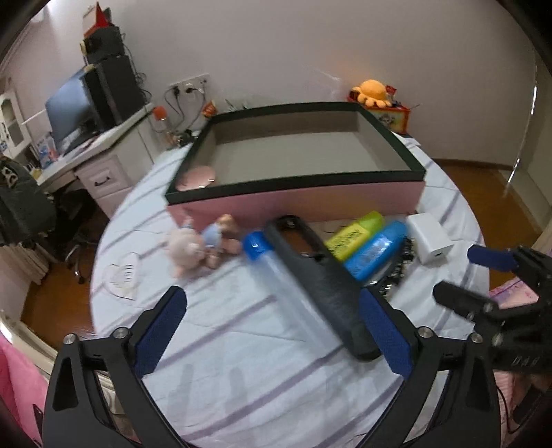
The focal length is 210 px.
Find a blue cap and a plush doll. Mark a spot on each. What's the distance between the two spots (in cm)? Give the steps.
Blue cap: at (255, 244), depth ≈ 18.7 cm
Plush doll: at (371, 92), depth ≈ 84.3 cm
Offset across the image ≈ 87.8 cm
Depth offset = 84.3 - 18.7 = 65.6 cm
Straight-line distance = sqrt(offset across the image^2 + depth offset^2) = sqrt(87.8^2 + 65.6^2) = 109.6 cm
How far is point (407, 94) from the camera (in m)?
0.959
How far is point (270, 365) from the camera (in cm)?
13.4
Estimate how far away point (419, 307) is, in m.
0.140
